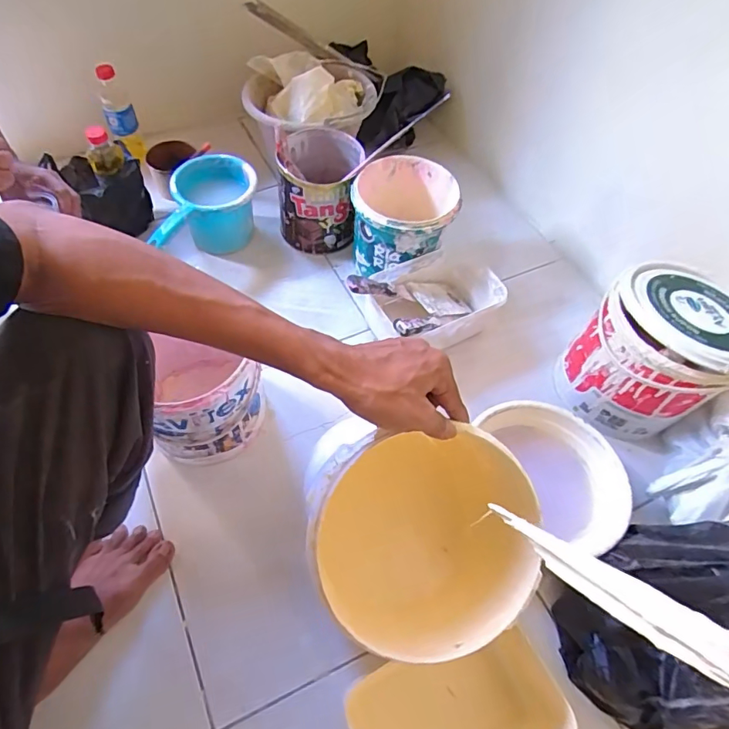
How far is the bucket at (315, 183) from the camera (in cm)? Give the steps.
Edge pixels: (319, 127), (319, 254)
Real size ≈ 22.7 cm
Size in the image = 254 - 127 = 127 px
Focal length ≈ 480 px
Distance = focal length × real size / size in the image = 480 × 22.7 / 127 = 85.8 cm
